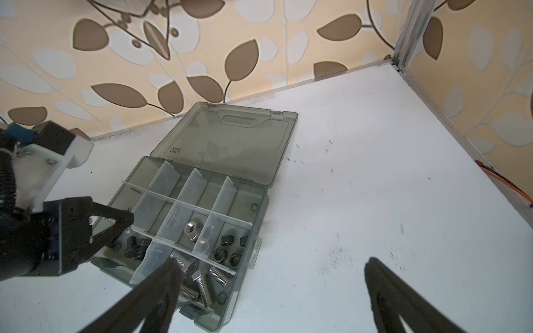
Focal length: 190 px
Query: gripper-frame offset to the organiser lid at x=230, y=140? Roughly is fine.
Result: Move the gripper 0.10 meters left, 0.07 meters down and 0.36 meters forward.
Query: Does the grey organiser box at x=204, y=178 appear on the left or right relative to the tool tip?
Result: Looks like left.
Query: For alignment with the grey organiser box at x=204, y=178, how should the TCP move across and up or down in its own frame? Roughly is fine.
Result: Go 0.14 meters left and 0.12 meters down.
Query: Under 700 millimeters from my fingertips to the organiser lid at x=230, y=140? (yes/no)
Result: yes
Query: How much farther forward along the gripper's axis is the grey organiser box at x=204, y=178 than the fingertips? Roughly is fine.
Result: 0.27 meters ahead.
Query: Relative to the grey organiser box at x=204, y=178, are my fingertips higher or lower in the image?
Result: In the image, the fingertips appear lower than the grey organiser box at x=204, y=178.
